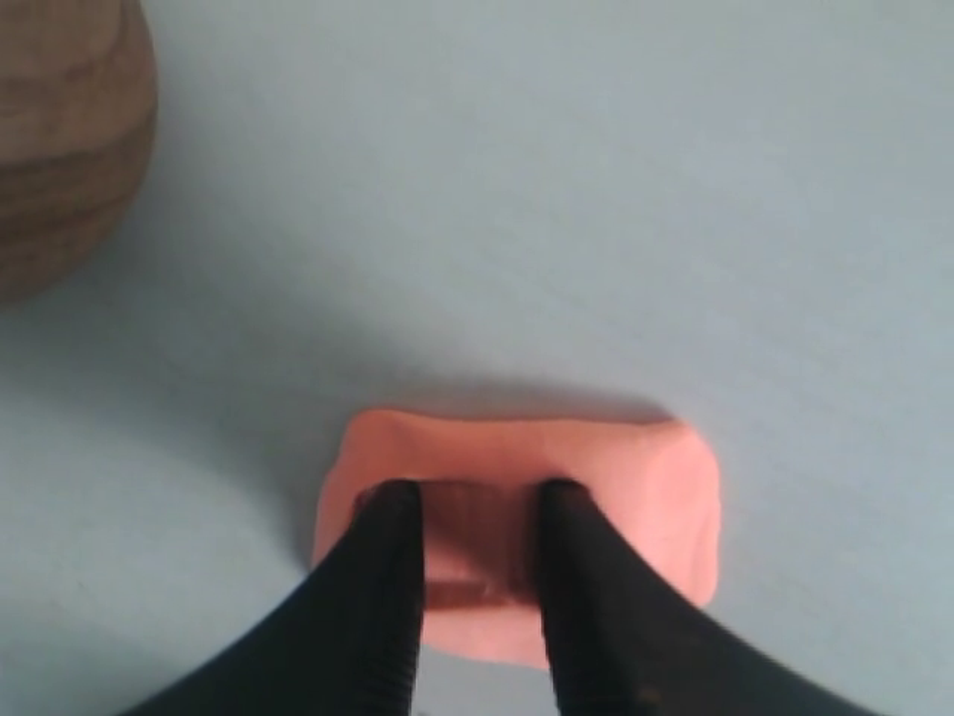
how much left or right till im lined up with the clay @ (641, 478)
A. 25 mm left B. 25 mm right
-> B
